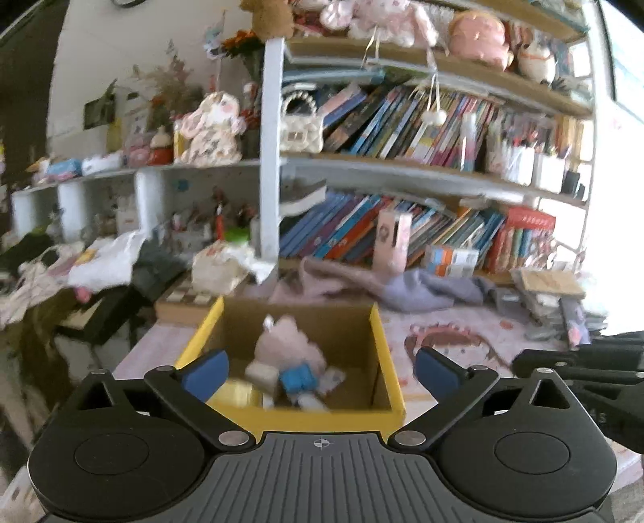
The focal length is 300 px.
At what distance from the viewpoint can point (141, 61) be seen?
72.5cm

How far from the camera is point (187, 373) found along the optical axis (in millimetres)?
100

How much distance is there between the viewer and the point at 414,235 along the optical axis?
0.771m

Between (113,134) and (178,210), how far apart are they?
0.418 metres

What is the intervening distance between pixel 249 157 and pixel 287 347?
513mm

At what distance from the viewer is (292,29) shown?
0.515 m

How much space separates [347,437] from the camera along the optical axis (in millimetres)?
61

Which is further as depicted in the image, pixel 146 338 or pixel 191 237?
pixel 191 237

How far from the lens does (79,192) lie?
2.656ft

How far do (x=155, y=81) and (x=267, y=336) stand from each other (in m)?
0.802

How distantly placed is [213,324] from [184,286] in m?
0.261

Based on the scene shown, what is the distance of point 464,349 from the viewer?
53.0 cm

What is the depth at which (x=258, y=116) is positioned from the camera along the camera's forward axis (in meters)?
0.652

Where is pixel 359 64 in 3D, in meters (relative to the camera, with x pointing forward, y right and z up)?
(0.577, 0.086, 0.506)

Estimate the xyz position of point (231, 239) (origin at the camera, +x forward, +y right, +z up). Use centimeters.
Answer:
(79.1, -25.0, 10.5)

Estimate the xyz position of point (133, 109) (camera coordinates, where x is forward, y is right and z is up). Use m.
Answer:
(0.807, -0.694, 0.615)

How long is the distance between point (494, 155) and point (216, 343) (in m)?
0.762

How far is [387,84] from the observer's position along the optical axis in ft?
2.048

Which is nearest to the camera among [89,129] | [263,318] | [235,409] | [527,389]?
[527,389]

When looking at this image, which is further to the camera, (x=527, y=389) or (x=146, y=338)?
(x=146, y=338)

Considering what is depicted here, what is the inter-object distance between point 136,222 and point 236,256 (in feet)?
1.573

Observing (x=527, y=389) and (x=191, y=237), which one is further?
(x=191, y=237)

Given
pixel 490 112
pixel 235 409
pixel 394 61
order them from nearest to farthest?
pixel 235 409 → pixel 394 61 → pixel 490 112
